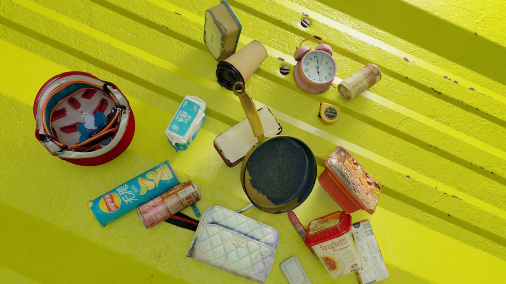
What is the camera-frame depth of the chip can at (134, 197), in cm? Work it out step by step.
Opposite edges: (92, 215), (175, 172)
True size parallel to the image plane ≈ 22.5 cm
Size in pixels = √((175 - 92)² + (215 - 172)²) = 93 px
Focal length ≈ 360 px
Distance = focal length · true size / size in pixels = 360 · 22.5 / 93 = 87.1 cm
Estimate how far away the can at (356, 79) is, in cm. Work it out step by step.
Opposite edges: (340, 94), (379, 69)
True size parallel to the image plane ≈ 13.1 cm
Size in pixels = √((379 - 340)² + (94 - 69)²) = 46 px
Distance = focal length · true size / size in pixels = 360 · 13.1 / 46 = 102.5 cm
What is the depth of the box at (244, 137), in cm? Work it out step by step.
Opposite edges: (219, 154), (274, 116)
True size parallel to the image plane ≈ 17.0 cm
Size in pixels = √((274 - 219)² + (154 - 116)²) = 67 px
Distance = focal length · true size / size in pixels = 360 · 17.0 / 67 = 91.3 cm
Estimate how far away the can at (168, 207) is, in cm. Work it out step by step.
Opposite edges: (140, 219), (197, 187)
True size parallel to the image plane ≈ 15.6 cm
Size in pixels = √((197 - 140)² + (219 - 187)²) = 65 px
Distance = focal length · true size / size in pixels = 360 · 15.6 / 65 = 86.4 cm
